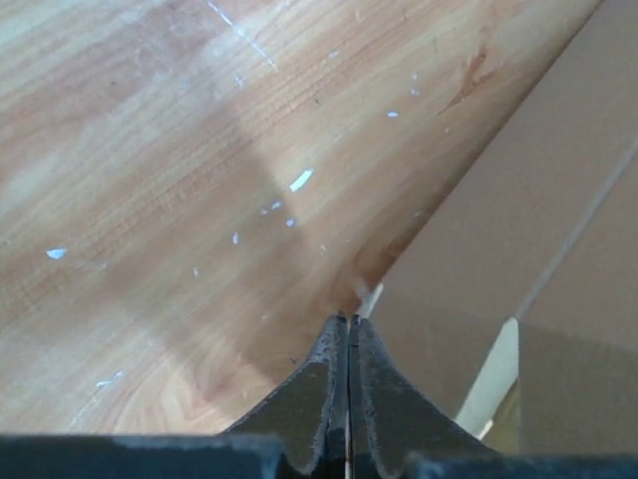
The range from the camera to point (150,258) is 160 millimetres.
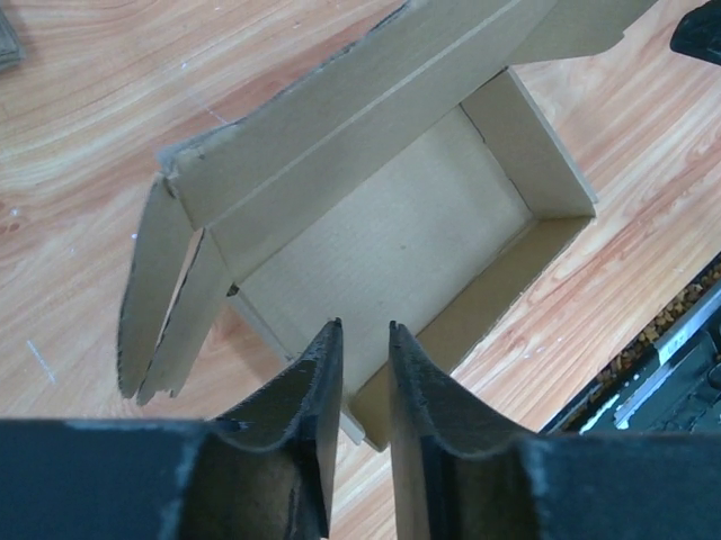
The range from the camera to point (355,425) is 251 millimetres.
